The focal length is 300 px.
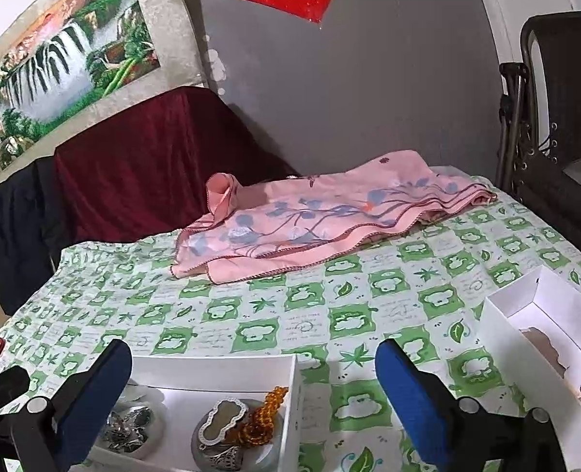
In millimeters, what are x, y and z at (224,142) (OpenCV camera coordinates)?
(-138, -207, 617)

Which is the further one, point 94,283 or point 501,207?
point 94,283

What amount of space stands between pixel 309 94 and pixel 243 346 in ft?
2.012

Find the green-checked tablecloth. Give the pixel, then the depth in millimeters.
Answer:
[353, 282], 326 millimeters

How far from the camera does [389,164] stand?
0.650 meters

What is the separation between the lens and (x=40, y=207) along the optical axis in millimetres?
681

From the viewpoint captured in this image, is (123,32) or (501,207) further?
(123,32)

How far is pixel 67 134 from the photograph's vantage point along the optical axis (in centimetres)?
69.7

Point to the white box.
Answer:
[295, 432]

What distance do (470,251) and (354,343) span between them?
201 mm

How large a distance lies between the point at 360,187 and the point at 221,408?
520 millimetres

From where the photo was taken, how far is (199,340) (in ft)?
0.938

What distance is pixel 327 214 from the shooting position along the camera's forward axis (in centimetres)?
44.5

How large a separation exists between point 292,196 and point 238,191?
0.373ft

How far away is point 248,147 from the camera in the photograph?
2.261 feet

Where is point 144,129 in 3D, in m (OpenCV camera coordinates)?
(-0.287, -0.221, 0.520)

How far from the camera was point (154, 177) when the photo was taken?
0.557 m

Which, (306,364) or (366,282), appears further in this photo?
(366,282)

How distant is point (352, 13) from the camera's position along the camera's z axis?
22.42 inches
